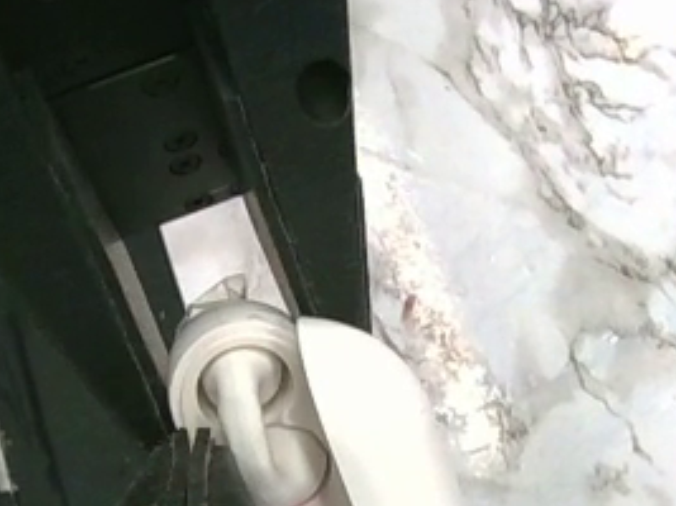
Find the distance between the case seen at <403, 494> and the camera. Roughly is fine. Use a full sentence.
By my estimate, the case seen at <403, 494> is 14 cm from the camera.

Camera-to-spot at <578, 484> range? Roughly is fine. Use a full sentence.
The image puts the spot at <578, 484> at a depth of 40 cm.

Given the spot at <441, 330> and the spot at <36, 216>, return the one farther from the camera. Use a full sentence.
Of the two, the spot at <441, 330> and the spot at <36, 216>, the farther is the spot at <441, 330>.

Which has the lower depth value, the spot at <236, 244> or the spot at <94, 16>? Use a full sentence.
Out of the spot at <236, 244> and the spot at <94, 16>, closest to the camera is the spot at <94, 16>.

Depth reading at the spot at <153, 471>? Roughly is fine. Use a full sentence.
The distance from the camera to the spot at <153, 471> is 13 cm.

